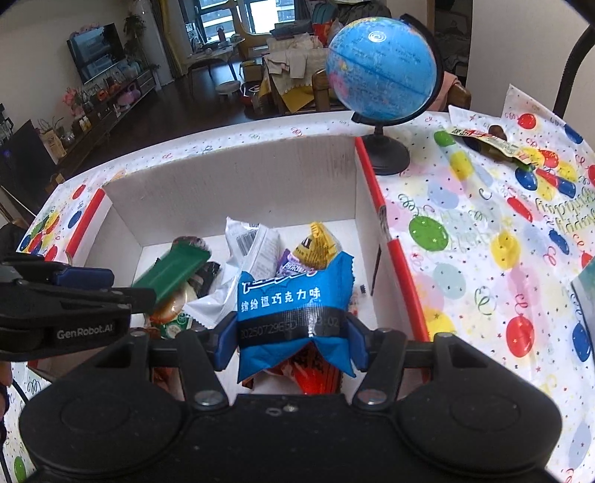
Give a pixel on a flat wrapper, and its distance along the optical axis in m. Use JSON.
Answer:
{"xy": [496, 144], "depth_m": 0.323}

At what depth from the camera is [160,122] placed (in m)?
2.486

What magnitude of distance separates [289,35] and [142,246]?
8.518ft

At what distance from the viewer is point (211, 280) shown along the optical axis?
27.5cm

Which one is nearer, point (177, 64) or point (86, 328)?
point (86, 328)

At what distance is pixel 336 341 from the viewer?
0.111 meters

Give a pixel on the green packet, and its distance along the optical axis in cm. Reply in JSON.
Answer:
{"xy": [169, 273], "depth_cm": 23.9}

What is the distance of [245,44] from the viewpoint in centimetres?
323.4

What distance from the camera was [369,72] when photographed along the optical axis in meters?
0.232

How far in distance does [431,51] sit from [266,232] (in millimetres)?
282

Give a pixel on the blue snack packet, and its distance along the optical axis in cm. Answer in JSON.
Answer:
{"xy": [294, 297], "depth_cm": 12.0}

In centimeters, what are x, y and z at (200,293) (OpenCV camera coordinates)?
(-8.8, 3.9, 25.6)

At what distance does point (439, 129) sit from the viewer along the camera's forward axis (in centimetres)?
37.3

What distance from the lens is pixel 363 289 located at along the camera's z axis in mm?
252

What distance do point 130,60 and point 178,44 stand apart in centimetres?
92.2

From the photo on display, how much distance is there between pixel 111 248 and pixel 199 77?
4197mm

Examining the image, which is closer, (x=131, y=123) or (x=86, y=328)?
(x=86, y=328)

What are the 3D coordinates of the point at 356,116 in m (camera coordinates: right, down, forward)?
(0.085, -0.182, 0.330)

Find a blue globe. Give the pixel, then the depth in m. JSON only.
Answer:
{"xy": [383, 71], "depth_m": 0.226}

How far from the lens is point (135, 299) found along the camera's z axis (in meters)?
0.149

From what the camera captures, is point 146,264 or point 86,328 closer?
point 86,328
